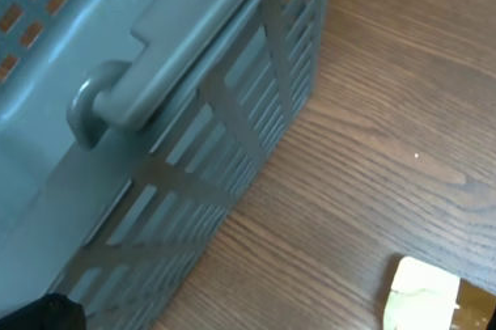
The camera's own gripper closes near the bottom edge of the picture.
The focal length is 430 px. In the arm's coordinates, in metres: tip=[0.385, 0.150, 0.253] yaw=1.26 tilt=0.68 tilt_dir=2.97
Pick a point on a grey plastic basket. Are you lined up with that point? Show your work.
Grey plastic basket: at (73, 11)
Where the gripper would land if it went straight down: (313, 279)
Offset right in the image: about -0.218 m
Offset up in the image: about 0.237 m
Image right, in the arm's axes = (cos(yaw), sin(yaw)) = (cos(1.26), sin(1.26)) = (0.306, 0.952)
Image up, in the arm's axes = (-sin(yaw), cos(yaw)) = (-0.952, 0.306)
Move = offset right * image right + offset up * image up = -0.218 * (0.306, 0.952) + 0.237 * (-0.952, 0.306) = (-0.292, -0.135) m
Goal = tip + move = (0.385, 0.150) + (-0.292, -0.135) = (0.093, 0.015) m
Distance to move = sqrt((-0.292)^2 + (-0.135)^2) = 0.322 m
Lined up (within 0.02 m)? 0.322 >= 0.02, so no
